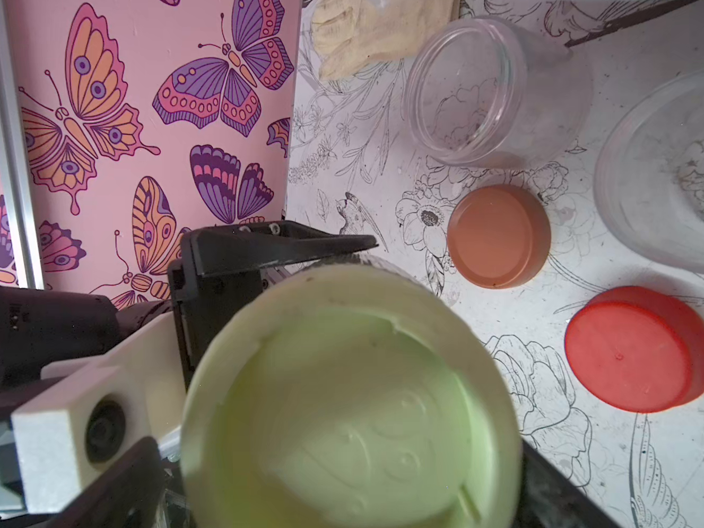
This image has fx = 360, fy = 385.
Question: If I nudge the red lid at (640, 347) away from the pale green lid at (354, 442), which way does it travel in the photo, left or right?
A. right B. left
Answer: A. right

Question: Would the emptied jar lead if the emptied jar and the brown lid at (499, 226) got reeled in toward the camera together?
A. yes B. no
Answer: A. yes

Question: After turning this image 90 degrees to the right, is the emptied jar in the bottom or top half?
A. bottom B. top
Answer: A. bottom

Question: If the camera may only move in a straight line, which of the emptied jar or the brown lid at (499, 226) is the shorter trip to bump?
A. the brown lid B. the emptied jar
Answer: B. the emptied jar

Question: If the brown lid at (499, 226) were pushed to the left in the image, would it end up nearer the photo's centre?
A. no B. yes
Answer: B. yes

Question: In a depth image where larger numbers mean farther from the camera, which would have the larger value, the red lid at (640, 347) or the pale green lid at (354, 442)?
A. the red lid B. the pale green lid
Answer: A. the red lid

